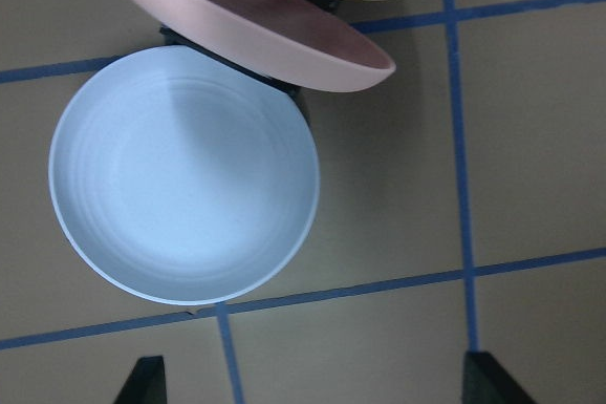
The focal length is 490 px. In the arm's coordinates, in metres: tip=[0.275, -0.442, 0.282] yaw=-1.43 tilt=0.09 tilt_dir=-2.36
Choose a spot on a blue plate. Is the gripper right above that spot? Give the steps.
Blue plate: at (184, 171)
Spot straight below the gripper: (273, 200)
Offset right in the picture ≈ -0.077 m
Offset up in the picture ≈ 0.026 m
Picture right, in the arm's axes = (cos(yaw), sin(yaw)) = (cos(-1.43), sin(-1.43)) = (0.140, -0.990)
Picture up, in the arm's axes = (-sin(yaw), cos(yaw)) = (0.990, 0.140)
Move = offset right × picture right + offset up × picture up = -0.077 × (0.140, -0.990) + 0.026 × (0.990, 0.140) = (0.015, 0.080) m
New position = tip + move = (0.275, -0.442) + (0.015, 0.080) = (0.290, -0.362) m
Distance to move = √(0.015² + 0.080²) = 0.081 m
Lined up (within 0.02 m)? 0.081 ≥ 0.02, so no
